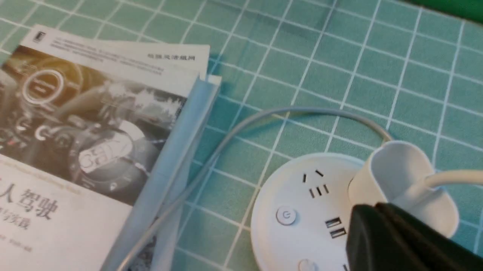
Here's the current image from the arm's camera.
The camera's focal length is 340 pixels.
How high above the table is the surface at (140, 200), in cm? Roughly 3.4 centimetres
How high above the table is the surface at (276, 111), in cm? Roughly 0.0 centimetres
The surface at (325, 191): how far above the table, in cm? Roughly 3.1 centimetres
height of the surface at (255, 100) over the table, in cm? Roughly 0.0 centimetres
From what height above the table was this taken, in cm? Roughly 30.7 centimetres
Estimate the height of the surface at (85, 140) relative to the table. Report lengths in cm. Roughly 3.7 centimetres
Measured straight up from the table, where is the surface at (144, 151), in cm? Roughly 3.7 centimetres
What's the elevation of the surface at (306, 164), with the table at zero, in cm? Roughly 2.9 centimetres
